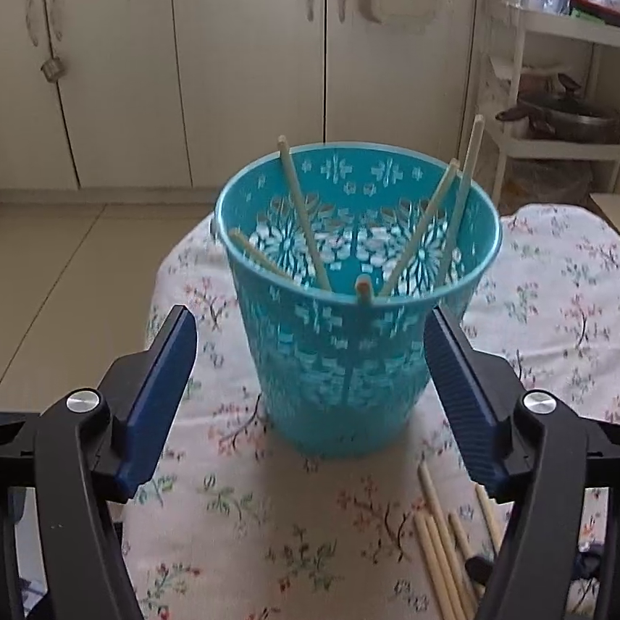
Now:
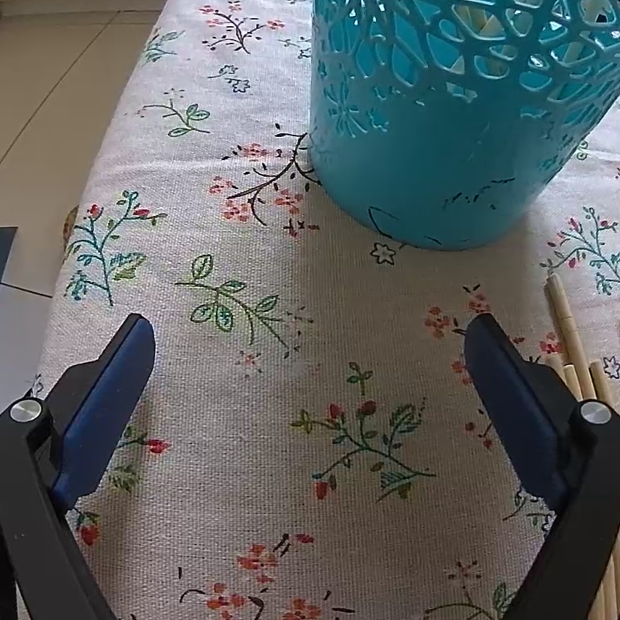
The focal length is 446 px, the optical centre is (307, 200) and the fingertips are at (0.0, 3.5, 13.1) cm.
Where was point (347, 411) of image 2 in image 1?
[293, 549]
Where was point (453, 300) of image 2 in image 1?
[353, 487]
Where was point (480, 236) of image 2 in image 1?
[369, 448]
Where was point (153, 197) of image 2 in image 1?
[176, 443]
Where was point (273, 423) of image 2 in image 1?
[255, 556]
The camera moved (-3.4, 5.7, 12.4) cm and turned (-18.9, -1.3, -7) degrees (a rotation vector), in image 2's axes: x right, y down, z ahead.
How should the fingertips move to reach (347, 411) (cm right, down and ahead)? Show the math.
Same point in image 1: (293, 549)
Lens distortion: too large to triangulate
Depth by eye ≈ 12.0 cm
Right of the camera ≈ 1.2 cm
Down from the camera ≈ 6.2 cm
Offset = (right, down, depth) - fingertips = (1.2, 6.2, 12.0) - (0.0, 3.5, 13.1) = (1.2, 2.7, -1.1) cm
Between the fingers? no
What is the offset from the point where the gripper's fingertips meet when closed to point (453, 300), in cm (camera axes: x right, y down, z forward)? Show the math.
Same point in image 1: (353, 487)
Lens distortion: significant, but it mostly cancels in the depth
Without the rotation = (353, 487) rotated by (18.9, 1.3, 7) degrees = (334, 314)
Shift in x = 334 - 453 = -119 px
Pixels from centre = 334 - 307 = 27 px
Depth = (focal length × move right - pixels from centre × move ahead) / shift = (446 × (-3.4) - 27 × 12.4) / (-119) = (-1516.4 - 334.8) / (-119) = -1851.2 / (-119) = 15.6 cm
Right of the camera ≈ 5.4 cm
Down from the camera ≈ 3.7 cm
Offset = (right, down, depth) - fingertips = (5.4, 3.7, 15.6) - (0.0, 3.5, 13.1) = (5.4, 0.2, 2.5) cm
Between the fingers? no
